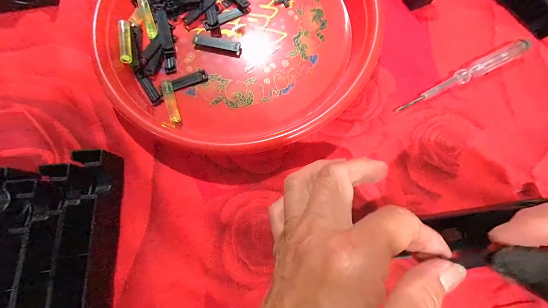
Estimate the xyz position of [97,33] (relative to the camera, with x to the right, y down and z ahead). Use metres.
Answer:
(-0.156, -0.106, 0.216)

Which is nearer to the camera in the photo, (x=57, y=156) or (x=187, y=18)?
(x=57, y=156)

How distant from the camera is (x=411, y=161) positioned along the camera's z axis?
20.7cm

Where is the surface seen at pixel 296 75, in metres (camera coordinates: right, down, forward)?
(0.021, -0.073, 0.229)

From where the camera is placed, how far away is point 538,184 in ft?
0.657

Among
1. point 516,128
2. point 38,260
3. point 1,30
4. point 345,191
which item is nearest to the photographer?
point 345,191

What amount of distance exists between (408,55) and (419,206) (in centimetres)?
14.1

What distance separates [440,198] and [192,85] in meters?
0.236

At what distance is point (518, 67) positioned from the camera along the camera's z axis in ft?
0.735

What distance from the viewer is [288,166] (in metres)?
0.208

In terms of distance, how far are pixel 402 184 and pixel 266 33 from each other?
187 millimetres

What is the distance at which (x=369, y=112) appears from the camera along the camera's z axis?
0.727 ft

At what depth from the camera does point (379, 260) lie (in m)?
0.105

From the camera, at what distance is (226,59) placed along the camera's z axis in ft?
0.768

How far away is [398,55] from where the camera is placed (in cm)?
23.3

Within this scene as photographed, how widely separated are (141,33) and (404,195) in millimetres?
286

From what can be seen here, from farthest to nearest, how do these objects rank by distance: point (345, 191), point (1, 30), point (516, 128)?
1. point (1, 30)
2. point (516, 128)
3. point (345, 191)

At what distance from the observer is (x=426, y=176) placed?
0.669 ft

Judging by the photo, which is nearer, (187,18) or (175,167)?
(175,167)

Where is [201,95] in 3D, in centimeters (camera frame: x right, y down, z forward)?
(-6.7, -5.5, 22.6)

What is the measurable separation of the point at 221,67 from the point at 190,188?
116 millimetres

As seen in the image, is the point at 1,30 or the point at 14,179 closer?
the point at 14,179

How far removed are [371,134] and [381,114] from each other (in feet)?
0.073
